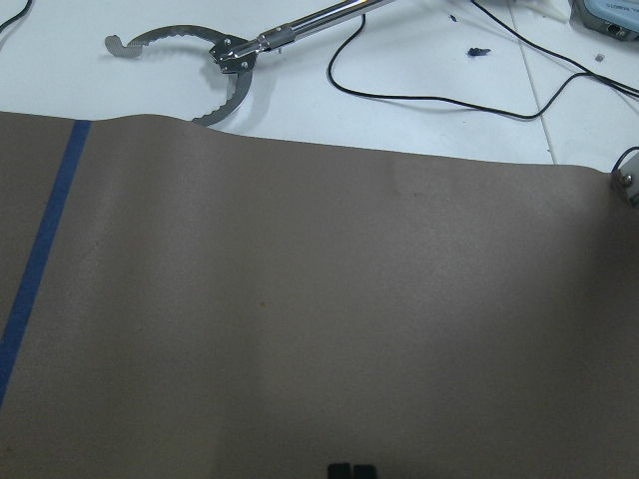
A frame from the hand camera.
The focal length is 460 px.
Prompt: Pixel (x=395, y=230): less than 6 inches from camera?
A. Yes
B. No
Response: B. No

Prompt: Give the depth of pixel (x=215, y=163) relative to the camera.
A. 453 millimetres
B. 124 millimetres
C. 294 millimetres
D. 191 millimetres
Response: C. 294 millimetres

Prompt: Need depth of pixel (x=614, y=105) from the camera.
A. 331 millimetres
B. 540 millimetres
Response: B. 540 millimetres

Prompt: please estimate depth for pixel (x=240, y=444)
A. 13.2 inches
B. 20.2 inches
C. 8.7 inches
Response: C. 8.7 inches

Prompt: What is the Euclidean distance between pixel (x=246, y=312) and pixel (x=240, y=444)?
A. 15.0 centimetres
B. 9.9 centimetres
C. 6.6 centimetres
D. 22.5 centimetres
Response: C. 6.6 centimetres

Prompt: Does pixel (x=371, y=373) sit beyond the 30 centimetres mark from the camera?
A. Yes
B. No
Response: B. No

